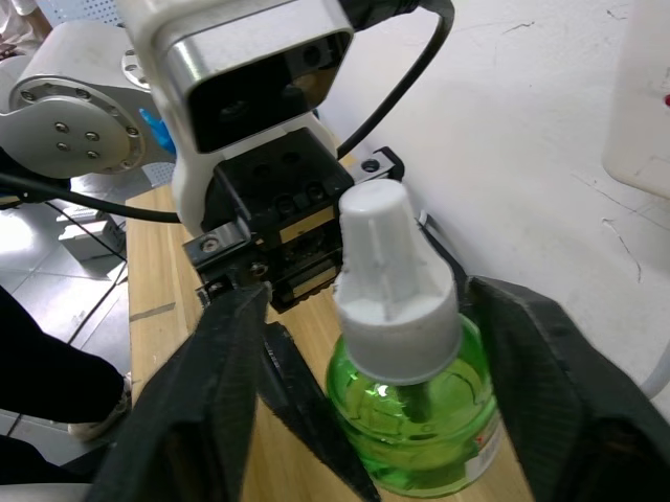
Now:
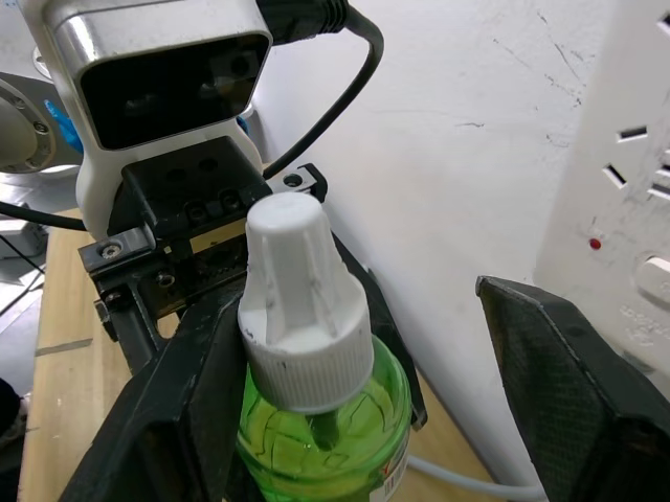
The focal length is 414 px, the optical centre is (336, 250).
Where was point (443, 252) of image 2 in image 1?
[503, 176]
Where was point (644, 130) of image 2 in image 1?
out of view
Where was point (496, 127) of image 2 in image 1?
[548, 20]
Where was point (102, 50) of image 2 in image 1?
moved
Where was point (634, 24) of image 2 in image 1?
out of view
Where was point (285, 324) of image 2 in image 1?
moved
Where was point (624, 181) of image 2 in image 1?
out of view
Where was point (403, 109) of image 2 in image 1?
hidden
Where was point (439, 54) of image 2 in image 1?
out of view
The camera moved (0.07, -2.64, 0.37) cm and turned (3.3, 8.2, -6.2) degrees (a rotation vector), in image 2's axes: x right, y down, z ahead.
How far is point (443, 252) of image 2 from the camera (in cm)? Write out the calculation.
In image 1: (503, 176)
Lens distortion: small
Without the rotation = (503, 176) rotated by (-3.3, -8.2, 6.2) degrees = (442, 218)
Disparity in y = 218 - 252 = -34 px
Pixels from centre = 218 - 250 = -32 px
Depth = (focal length × move down - pixels from centre × move ahead) / disparity = (414 × (-2.64) - (-32) × 0.37) / (-34) = (-1092.96 - (-11.84)) / (-34) = -1081.12 / (-34) = 31.8 cm
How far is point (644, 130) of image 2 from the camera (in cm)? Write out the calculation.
In image 1: out of view, so can't triangulate
Depth ≈ 11.2 cm
